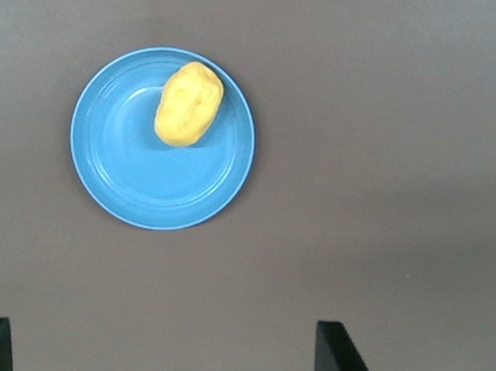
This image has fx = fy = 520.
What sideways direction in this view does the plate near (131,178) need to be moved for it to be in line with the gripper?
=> Right
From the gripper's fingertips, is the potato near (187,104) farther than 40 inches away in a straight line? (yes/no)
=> No
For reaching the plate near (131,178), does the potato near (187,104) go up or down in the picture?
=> Down
